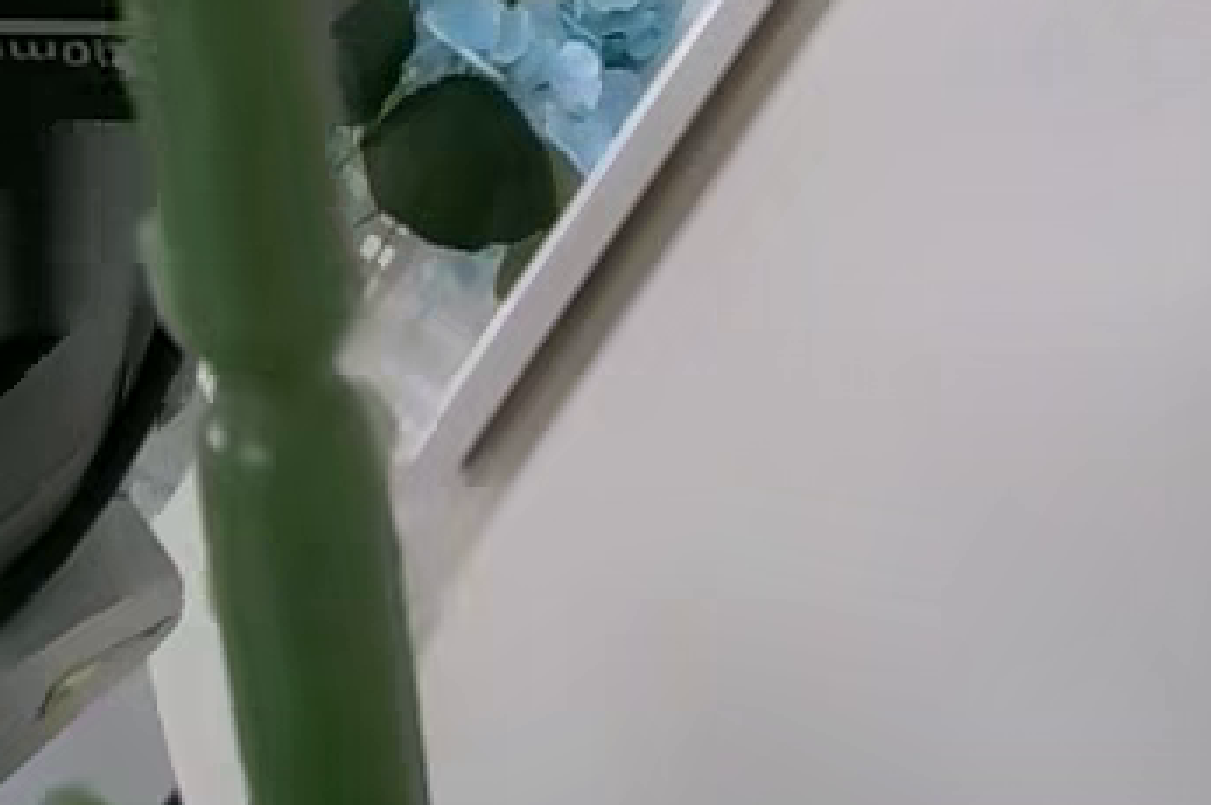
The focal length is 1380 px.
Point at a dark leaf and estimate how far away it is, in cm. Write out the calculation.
Location: (470, 166)
Endpoints: (423, 88), (491, 242)
Apparent size = √((491 − 423)² + (242 − 88)²) = 168 px
True size ≈ 8.4 cm
Distance = focal length × true size ÷ apparent size = 1380 × 8.4 ÷ 168 = 69.0 cm
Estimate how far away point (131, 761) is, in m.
2.531
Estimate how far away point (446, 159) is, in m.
0.683
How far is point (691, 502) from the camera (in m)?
0.487
